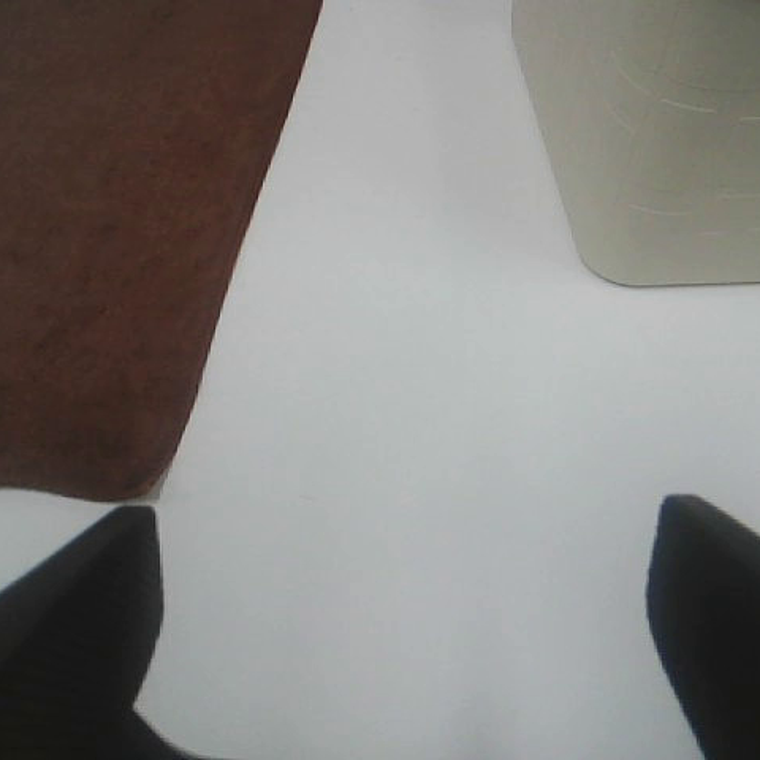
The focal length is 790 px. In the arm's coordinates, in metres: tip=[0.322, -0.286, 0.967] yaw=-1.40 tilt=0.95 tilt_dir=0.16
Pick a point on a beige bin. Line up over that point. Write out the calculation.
Beige bin: at (718, 143)
Where the gripper would land: (371, 758)
Gap right in the image: about 0.158 m
Gap up in the image: about 0.251 m
Image right, in the arm's axes = (cos(yaw), sin(yaw)) = (cos(-1.40), sin(-1.40)) = (0.170, -0.985)
Image up, in the arm's axes = (-sin(yaw), cos(yaw)) = (0.985, 0.170)
Move = gap right * image right + gap up * image up = 0.158 * (0.170, -0.985) + 0.251 * (0.985, 0.170) = (0.274, -0.113) m
New position = tip + move = (0.322, -0.286) + (0.274, -0.113) = (0.596, -0.399) m
Distance to move = sqrt(0.274^2 + (-0.113)^2) = 0.296 m
Lined up already (within 0.02 m)? 0.296 >= 0.02, so no
